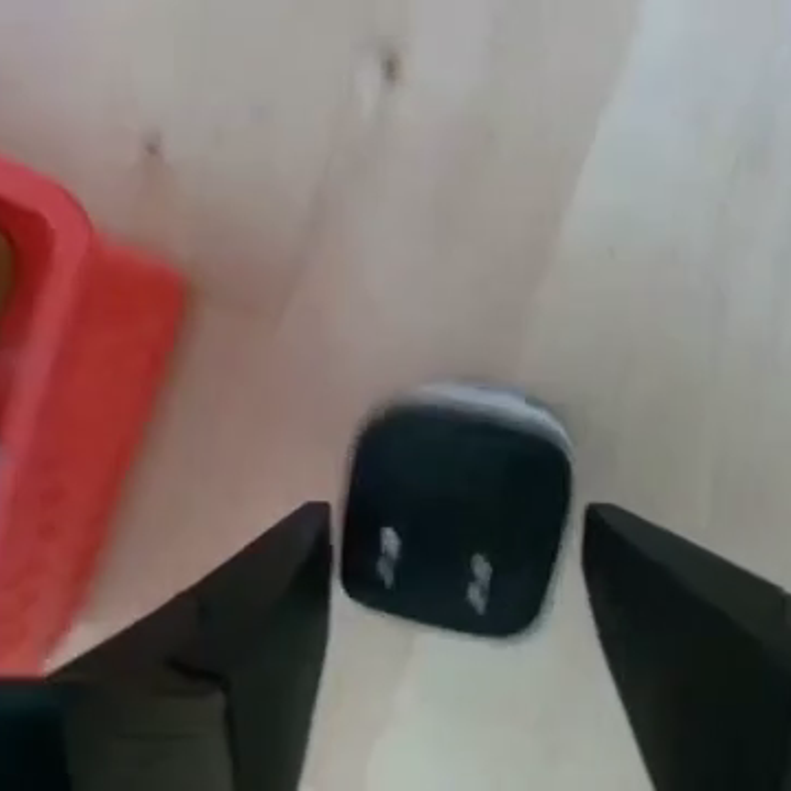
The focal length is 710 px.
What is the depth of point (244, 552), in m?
0.086
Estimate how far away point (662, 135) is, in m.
0.118
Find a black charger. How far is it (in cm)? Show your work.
Position in the image: (462, 526)
Edges: (347, 484), (562, 527)
Size in the image = √((562 - 347)² + (527 - 484)²) = 219 px
True size ≈ 3.1 cm
Distance = focal length · true size / size in the image = 710 · 3.1 / 219 = 10.1 cm
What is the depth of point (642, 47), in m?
0.117
